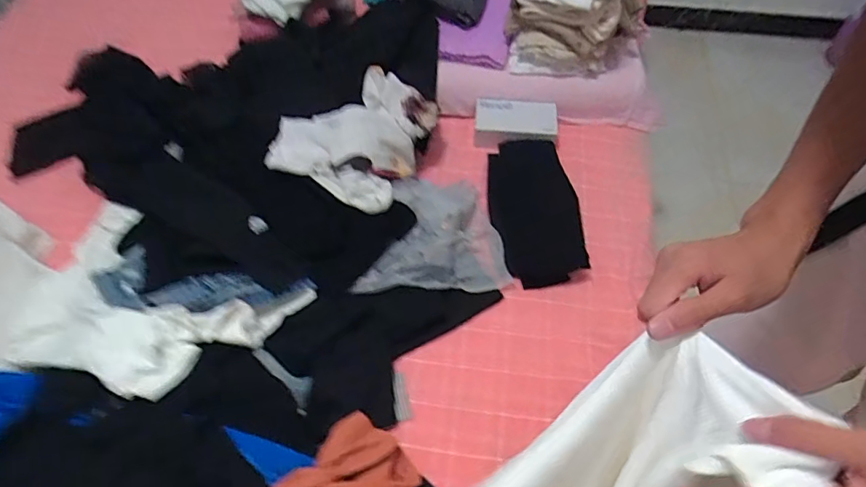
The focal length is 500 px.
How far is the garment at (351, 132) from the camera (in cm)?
99.8
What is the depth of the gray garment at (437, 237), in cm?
98.4
